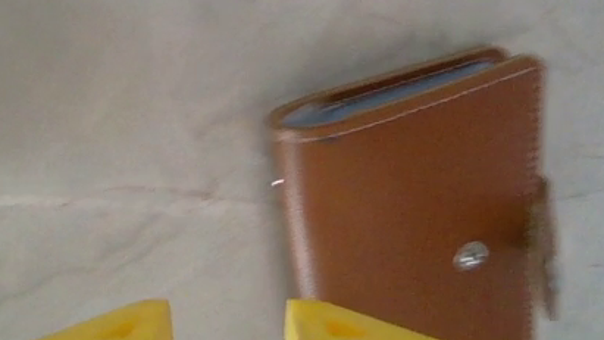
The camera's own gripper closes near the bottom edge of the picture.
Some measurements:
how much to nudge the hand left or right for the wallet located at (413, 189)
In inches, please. Right by 2 in
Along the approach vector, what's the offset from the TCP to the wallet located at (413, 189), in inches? 2 in
